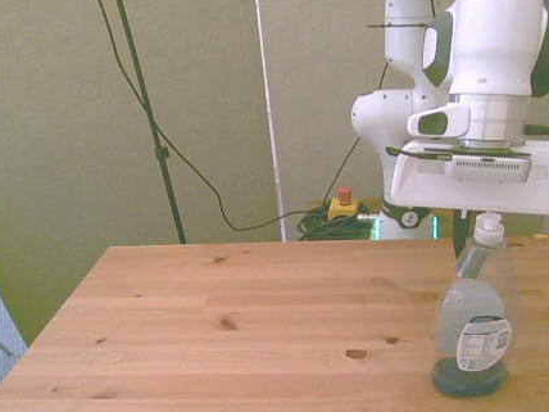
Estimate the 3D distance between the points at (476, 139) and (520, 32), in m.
0.106
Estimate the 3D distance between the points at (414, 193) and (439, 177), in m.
0.032
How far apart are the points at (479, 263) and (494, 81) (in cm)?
20.5
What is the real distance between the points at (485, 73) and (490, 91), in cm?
1.9
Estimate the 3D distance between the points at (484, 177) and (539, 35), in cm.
14.9
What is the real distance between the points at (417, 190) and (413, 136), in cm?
6.3
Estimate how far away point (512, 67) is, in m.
0.505
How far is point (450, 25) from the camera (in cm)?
54.7
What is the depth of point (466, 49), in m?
0.513
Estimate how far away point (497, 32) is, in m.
0.492
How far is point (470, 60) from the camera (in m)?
0.515
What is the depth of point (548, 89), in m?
0.609
